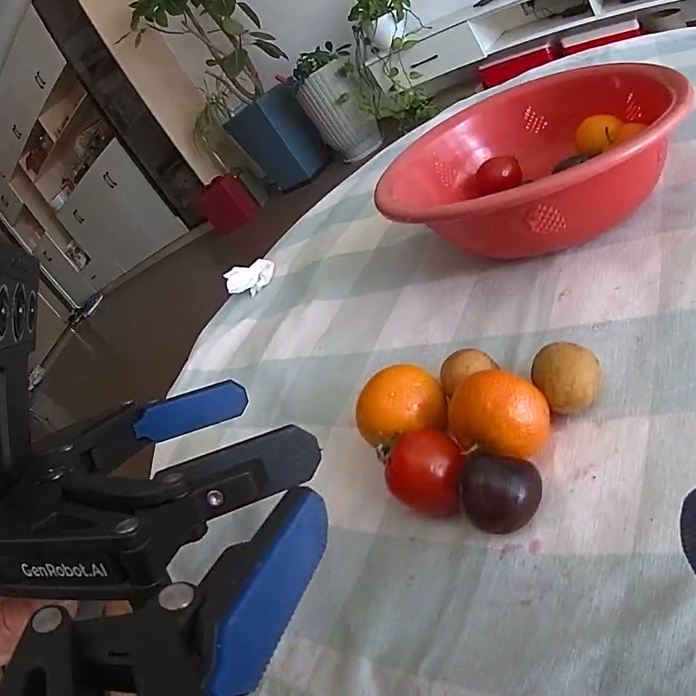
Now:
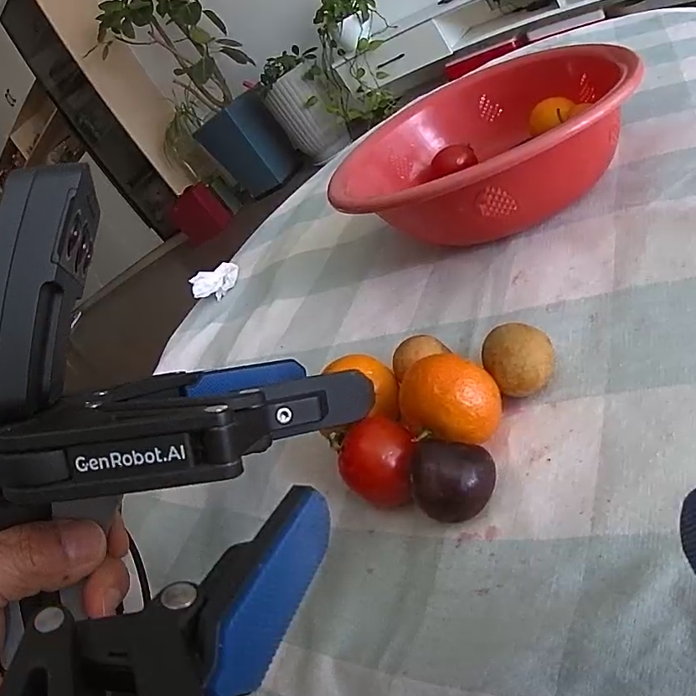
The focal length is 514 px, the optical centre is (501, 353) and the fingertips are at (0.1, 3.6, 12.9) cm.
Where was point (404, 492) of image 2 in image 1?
[451, 503]
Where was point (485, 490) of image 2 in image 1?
[532, 504]
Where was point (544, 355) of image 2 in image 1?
[592, 374]
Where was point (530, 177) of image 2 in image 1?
[582, 197]
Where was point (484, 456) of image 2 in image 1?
[531, 471]
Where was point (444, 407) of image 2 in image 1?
[495, 422]
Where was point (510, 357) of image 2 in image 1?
[559, 375]
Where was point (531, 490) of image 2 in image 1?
[575, 506]
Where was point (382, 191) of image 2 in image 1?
[430, 201]
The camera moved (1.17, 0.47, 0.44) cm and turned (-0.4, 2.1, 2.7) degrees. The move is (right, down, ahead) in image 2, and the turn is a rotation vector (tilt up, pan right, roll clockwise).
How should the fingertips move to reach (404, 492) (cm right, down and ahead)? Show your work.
Same point in image 1: (451, 503)
Lens distortion: small
With the camera's turn undone = (451, 503) rotated by (0.4, -2.1, -2.7) degrees = (439, 502)
Shift in x = 439 - 404 = 35 px
Pixels from centre = 439 - 501 = -62 px
Depth = (focal length * move right - pixels from centre * move ahead) / shift = (514 * 1.17 - (-62) * 0.44) / 35 = (601.38 - (-27.28)) / 35 = 628.66 / 35 = 18.0 cm
Right of the camera ≈ -3.5 cm
Down from the camera ≈ 5.0 cm
Offset = (right, down, depth) - fingertips = (-3.5, 5.0, 18.0) - (0.1, 3.6, 12.9) = (-3.6, 1.4, 5.1) cm
Would closing now pinch that exact spot? no
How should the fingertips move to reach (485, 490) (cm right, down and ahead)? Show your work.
Same point in image 1: (532, 504)
Lens distortion: small
With the camera's turn undone = (532, 504) rotated by (0.4, -2.1, -2.7) degrees = (520, 499)
Shift in x = 520 - 485 = 35 px
Pixels from centre = 520 - 501 = 19 px
Depth = (focal length * move right - pixels from centre * move ahead) / shift = (514 * 1.17 - 19 * 0.44) / 35 = (601.38 - 8.36) / 35 = 593.02 / 35 = 16.9 cm
Right of the camera = (x - centre x) * depth / focal length = (485 - 501) * 16.9 / 514 = -0.5 cm
Down from the camera = (y - centre y) * depth / focal length = (490 - 353) * 16.9 / 514 = 4.5 cm
Offset = (right, down, depth) - fingertips = (-0.5, 4.5, 16.9) - (0.1, 3.6, 12.9) = (-0.6, 0.9, 4.0) cm
Would closing now pinch that exact spot? no
